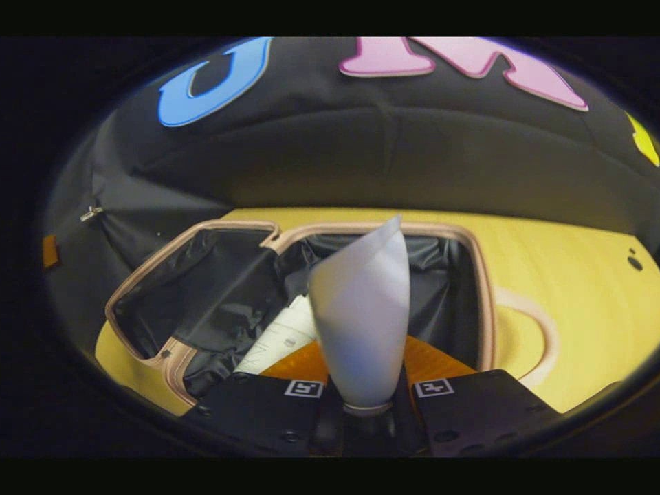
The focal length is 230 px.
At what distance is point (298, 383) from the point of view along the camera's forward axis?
0.07 m

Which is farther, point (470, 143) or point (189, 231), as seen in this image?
point (189, 231)

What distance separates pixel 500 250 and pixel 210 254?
1.429 feet

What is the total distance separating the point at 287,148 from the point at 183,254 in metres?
0.26

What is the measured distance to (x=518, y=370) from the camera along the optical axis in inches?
4.42

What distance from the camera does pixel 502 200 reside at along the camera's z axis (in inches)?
10.81

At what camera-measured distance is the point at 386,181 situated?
1.096 ft

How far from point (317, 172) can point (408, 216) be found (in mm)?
182

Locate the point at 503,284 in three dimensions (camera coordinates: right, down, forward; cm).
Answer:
(21.1, 5.2, 20.0)

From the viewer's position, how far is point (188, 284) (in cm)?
24.0

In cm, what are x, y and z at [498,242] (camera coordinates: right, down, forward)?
(25.5, -1.1, 25.8)

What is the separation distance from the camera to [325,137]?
0.949 ft

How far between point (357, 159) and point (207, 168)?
30.5 centimetres

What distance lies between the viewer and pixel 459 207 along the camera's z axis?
0.33 m

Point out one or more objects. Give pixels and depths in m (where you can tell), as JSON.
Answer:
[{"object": "light wooden table", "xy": [577, 289]}, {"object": "white squeeze tube", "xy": [361, 310]}, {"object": "suitcase handle", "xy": [551, 341]}, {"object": "white pump bottle", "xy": [282, 337], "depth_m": 0.178}]

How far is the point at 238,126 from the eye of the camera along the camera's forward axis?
0.30 meters

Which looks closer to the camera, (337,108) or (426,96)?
(426,96)

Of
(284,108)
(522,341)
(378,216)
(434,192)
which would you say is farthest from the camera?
(378,216)
